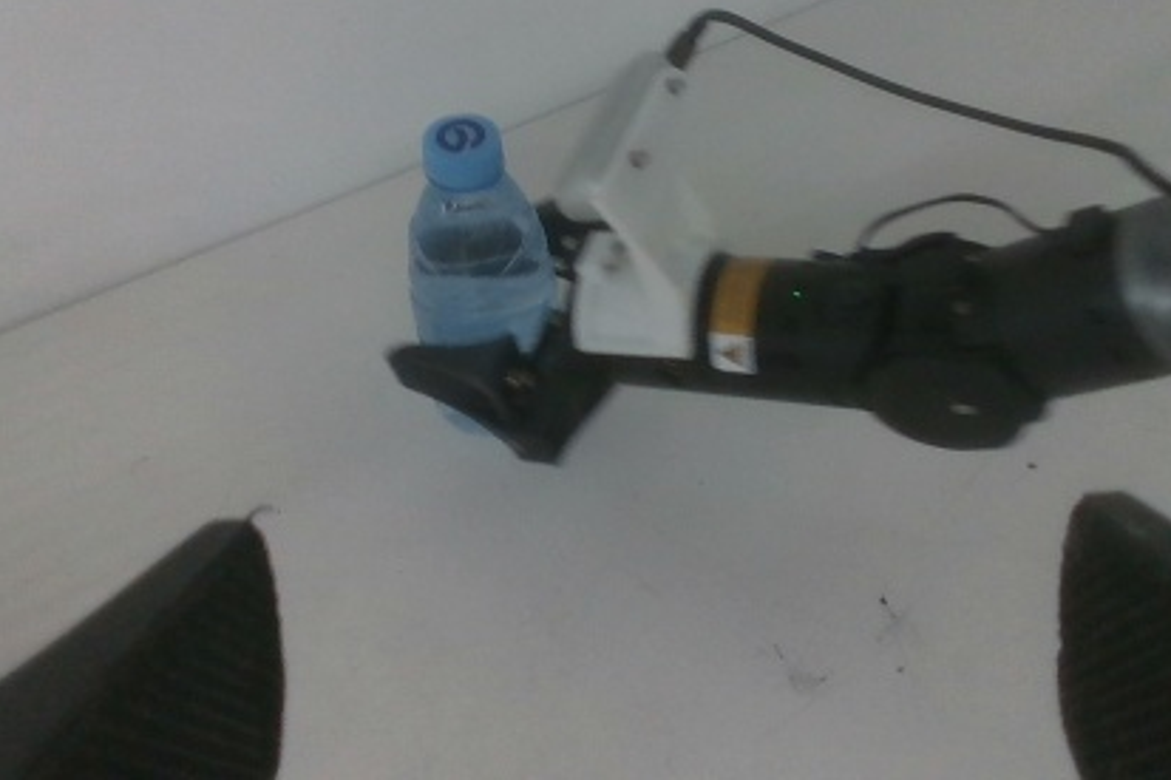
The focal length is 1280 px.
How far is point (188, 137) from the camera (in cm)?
63.7
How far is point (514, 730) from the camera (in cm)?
50.8
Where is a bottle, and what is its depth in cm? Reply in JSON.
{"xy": [480, 268], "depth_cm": 50.2}
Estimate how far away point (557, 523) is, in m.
0.568
